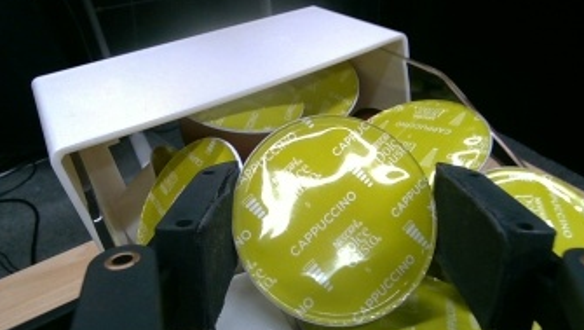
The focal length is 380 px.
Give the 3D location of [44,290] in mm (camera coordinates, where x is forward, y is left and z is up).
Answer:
(373, 243, -123)

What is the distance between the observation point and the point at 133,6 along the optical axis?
1611 mm

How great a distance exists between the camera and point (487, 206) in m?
0.074

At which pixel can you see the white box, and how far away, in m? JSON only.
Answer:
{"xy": [192, 72], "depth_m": 0.142}

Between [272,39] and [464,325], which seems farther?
[272,39]

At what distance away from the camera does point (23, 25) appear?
1222mm

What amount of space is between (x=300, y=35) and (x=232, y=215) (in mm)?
107

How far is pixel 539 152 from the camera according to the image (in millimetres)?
1282

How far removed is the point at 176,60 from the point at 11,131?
5.726 ft

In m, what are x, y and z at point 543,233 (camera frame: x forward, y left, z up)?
(0.065, -0.044, -0.012)

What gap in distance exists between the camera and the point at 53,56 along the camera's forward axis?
4.217 ft

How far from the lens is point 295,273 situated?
0.252 ft

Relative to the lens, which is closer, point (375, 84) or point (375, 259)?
point (375, 259)

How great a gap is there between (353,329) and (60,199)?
1.674 metres

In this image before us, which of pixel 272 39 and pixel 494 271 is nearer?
pixel 494 271

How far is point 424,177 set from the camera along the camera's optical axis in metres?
0.088

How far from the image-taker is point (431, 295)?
0.309ft

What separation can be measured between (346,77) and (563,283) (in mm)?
137
